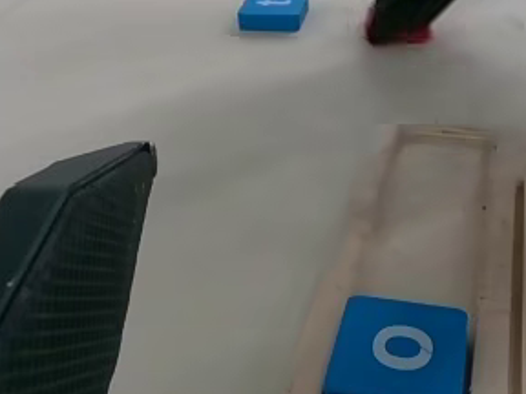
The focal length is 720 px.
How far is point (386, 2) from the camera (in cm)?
30.6
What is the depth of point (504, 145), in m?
0.243
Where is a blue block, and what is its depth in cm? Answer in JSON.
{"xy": [399, 351], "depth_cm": 15.8}
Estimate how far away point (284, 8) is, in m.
0.341
